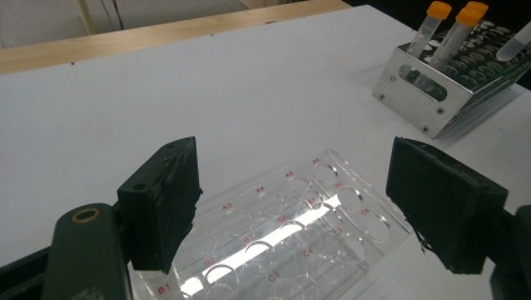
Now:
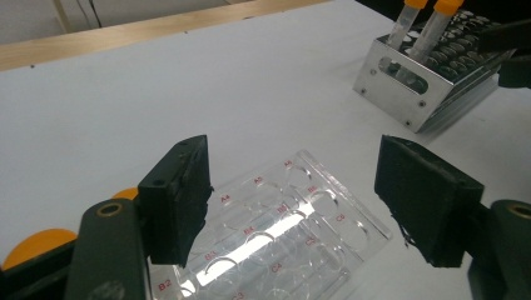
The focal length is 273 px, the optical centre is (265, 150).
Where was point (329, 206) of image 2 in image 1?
[354, 201]
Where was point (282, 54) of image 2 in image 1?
[303, 58]
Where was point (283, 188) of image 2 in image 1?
[312, 182]
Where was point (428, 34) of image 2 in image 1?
[449, 43]
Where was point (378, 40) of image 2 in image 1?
[399, 48]
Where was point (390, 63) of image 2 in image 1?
[409, 70]
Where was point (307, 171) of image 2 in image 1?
[333, 169]
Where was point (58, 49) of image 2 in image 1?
[93, 48]
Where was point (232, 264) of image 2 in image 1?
[267, 248]
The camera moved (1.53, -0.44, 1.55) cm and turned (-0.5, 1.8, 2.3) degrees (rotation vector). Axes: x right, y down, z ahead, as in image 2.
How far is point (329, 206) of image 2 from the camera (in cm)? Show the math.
In image 1: (354, 201)
Lens distortion: small
With the camera's turn undone = (354, 201) rotated by (0.5, -1.8, -2.3) degrees = (346, 195)
Parallax in x = 346 - 329 = 17 px
Pixels from centre = 346 - 265 = 81 px
Depth = (focal length * move right - pixels from centre * move ahead) / parallax = (273 * 1.53 - 81 * 1.55) / 17 = (417.69 - 125.55) / 17 = 292.14 / 17 = 17.2 cm
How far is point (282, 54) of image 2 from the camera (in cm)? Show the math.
In image 1: (303, 58)
Lens distortion: small
With the camera's turn undone = (303, 58) rotated by (0.5, -1.8, -2.3) degrees = (291, 54)
Parallax in x = 291 - 282 = 9 px, too small to triangulate
Depth ≈ 41.1 cm
